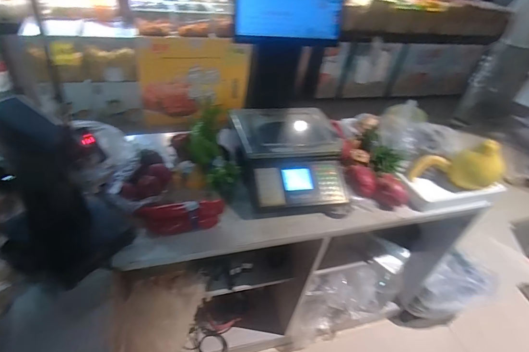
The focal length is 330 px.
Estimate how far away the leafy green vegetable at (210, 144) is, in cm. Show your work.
Opposite edges: (204, 103), (229, 193)
Actual size ≈ 32.5 cm
Apparent size = √((229 - 204)² + (193 - 103)²) = 93 px
Distance from the camera = focal length · actual size / apparent size = 330 · 32.5 / 93 = 115.3 cm
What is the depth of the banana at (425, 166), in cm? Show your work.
Opposite edges: (407, 172), (451, 162)
Actual size ≈ 16.3 cm
Apparent size = √((451 - 407)² + (172 - 162)²) = 45 px
Distance from the camera = focal length · actual size / apparent size = 330 · 16.3 / 45 = 119.5 cm
